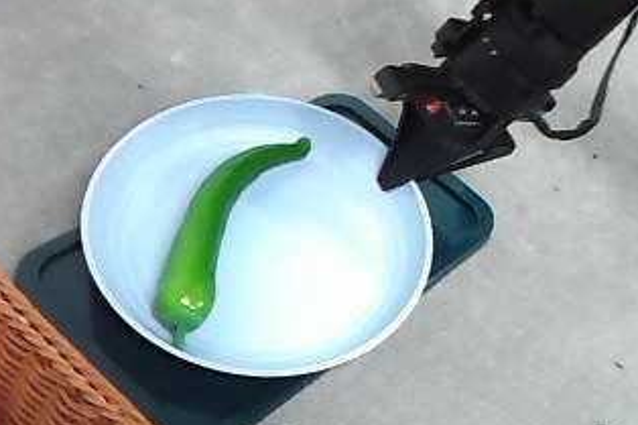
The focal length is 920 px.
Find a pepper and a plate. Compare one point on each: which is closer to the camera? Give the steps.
Pepper: pixel (183, 297), depth: about 50.9 cm
Plate: pixel (324, 253), depth: about 58.0 cm
Depths: 50.9 < 58.0
Closer to the camera: pepper
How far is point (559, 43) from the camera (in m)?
0.47
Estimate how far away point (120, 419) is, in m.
0.42
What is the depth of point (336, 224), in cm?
59.7
